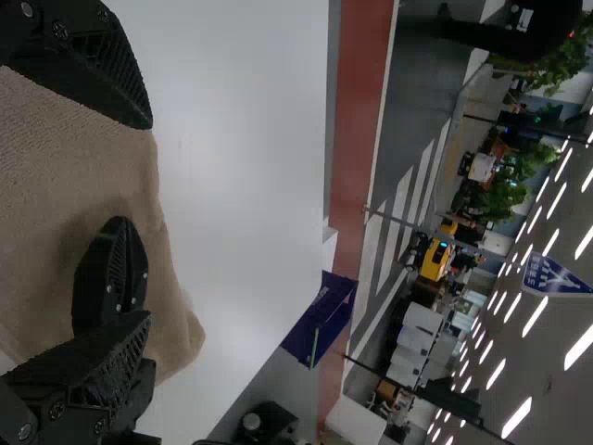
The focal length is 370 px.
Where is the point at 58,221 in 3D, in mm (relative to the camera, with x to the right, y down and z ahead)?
(-191, 2, 291)

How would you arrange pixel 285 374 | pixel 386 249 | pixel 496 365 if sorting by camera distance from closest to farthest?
pixel 285 374 < pixel 386 249 < pixel 496 365

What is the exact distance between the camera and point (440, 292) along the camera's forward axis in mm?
8963

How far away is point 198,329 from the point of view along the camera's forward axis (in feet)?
1.59

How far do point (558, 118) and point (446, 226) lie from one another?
3.88m

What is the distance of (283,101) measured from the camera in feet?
1.71

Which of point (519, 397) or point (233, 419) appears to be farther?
point (519, 397)

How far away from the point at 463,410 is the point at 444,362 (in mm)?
4621

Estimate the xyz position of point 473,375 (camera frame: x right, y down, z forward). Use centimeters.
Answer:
(414.4, 365.7, 839.5)

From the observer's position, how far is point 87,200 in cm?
30.2

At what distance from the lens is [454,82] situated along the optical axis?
5.50 m

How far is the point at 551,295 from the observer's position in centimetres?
286.3

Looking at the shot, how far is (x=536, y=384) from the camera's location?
5436mm

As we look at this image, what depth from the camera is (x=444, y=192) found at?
814.2cm

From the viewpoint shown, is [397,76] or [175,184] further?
[397,76]

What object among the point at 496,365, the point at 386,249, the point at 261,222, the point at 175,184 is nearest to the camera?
the point at 175,184

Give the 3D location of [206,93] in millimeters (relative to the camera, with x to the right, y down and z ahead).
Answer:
(-98, -138, 398)

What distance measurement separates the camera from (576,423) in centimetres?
414.7

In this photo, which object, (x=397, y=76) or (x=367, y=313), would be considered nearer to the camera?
(x=397, y=76)

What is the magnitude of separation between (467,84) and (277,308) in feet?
22.05

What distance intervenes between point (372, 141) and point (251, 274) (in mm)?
3001

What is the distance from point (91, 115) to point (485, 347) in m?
9.71

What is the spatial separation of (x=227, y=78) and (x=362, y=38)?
7.914 feet
